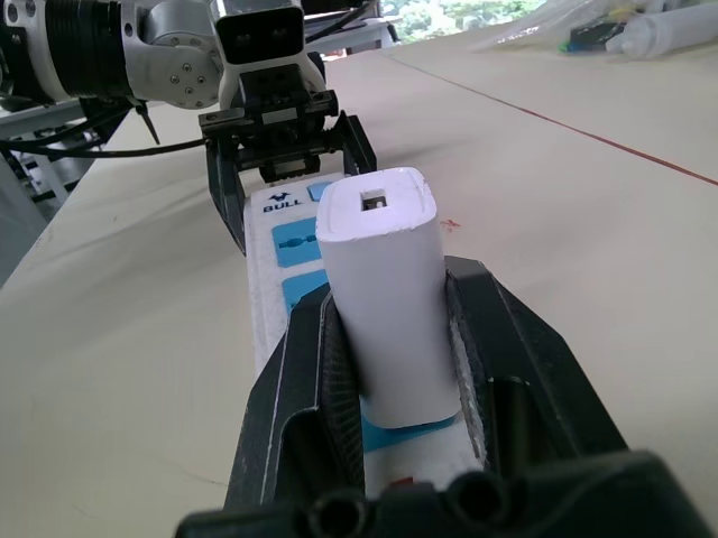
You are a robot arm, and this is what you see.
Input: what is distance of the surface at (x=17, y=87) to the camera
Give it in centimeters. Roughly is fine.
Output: 26 centimeters, roughly.
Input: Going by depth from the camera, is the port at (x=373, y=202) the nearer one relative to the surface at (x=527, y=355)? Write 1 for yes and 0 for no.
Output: 0
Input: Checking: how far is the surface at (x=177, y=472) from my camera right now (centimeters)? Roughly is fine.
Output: Depth: 13 centimeters.
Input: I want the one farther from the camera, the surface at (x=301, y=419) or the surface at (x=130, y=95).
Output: The surface at (x=130, y=95) is further.
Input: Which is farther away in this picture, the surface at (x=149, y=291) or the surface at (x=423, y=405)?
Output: Farther: the surface at (x=149, y=291)
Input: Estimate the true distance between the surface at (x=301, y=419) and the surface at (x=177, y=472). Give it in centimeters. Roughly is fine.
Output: ~10 centimeters
